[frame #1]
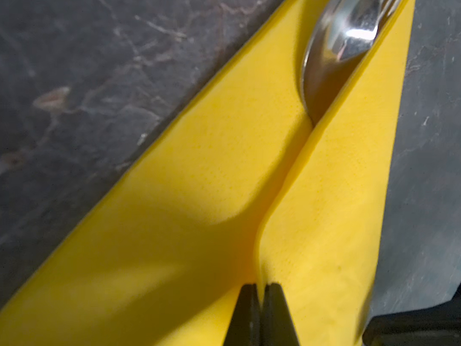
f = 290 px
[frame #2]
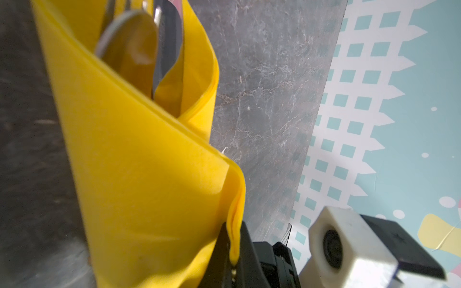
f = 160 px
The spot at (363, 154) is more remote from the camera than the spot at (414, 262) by 35 cm.
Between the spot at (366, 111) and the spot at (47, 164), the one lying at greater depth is the spot at (366, 111).
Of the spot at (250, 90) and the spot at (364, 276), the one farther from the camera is the spot at (250, 90).
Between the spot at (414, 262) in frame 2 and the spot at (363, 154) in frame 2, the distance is 44 cm.
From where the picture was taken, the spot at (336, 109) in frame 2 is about 45 cm away.
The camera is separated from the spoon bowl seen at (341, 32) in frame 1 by 9 cm.
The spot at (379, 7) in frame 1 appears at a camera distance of 9 cm.
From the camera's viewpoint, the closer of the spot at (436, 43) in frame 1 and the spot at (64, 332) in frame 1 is the spot at (64, 332) in frame 1.
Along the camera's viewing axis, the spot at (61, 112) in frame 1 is 6 cm out.
